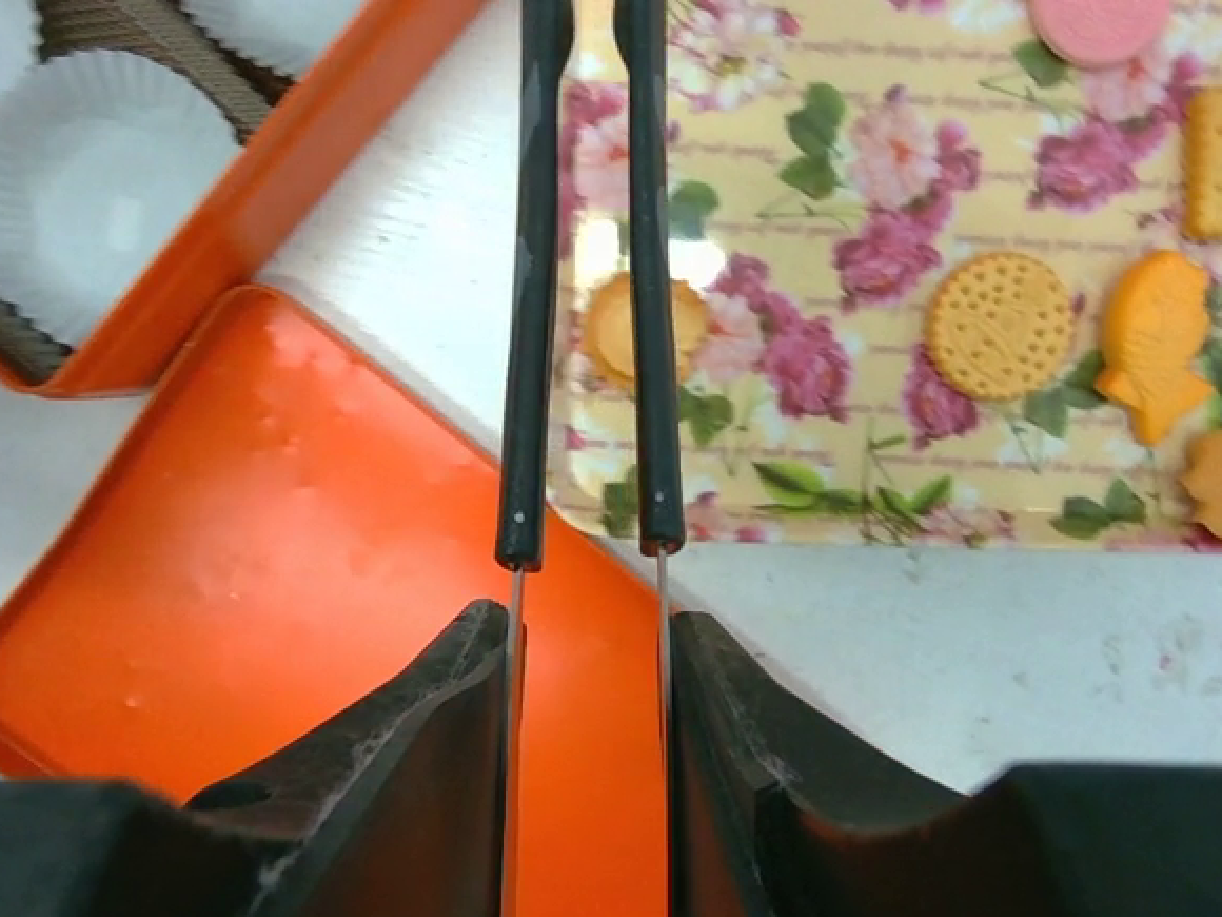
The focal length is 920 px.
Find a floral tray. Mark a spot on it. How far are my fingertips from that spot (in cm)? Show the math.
Where the fingertips would meet: pixel (588, 617), depth: about 14.9 cm
Floral tray: pixel (894, 146), depth: about 30.2 cm
Ahead = object depth - fingertip depth = 30.2 - 14.9 = 15.3 cm
Right of the fingertips: about 9.8 cm
Down from the fingertips: about -13.7 cm
Distance = sqrt(ahead^2 + right^2 + down^2) = sqrt(15.3^2 + 9.8^2 + (-13.7)^2) = 22.8 cm
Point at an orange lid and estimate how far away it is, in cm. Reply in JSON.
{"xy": [268, 557], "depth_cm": 32.8}
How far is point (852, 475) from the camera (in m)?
0.32
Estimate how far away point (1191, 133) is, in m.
0.30
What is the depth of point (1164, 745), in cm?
33.7
